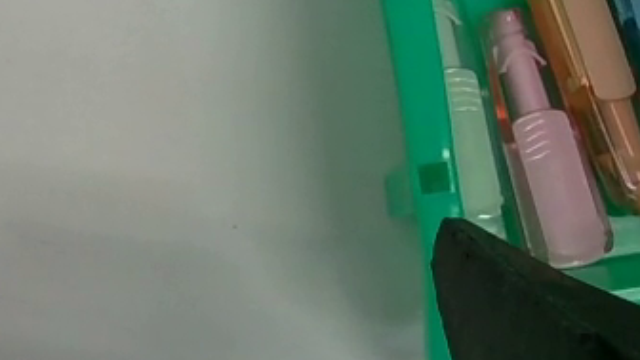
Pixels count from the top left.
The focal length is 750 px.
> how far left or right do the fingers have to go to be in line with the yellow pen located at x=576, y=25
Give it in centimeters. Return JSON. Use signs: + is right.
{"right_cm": 11.3}
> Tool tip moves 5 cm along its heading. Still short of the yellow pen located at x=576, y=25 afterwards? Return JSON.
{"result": true}
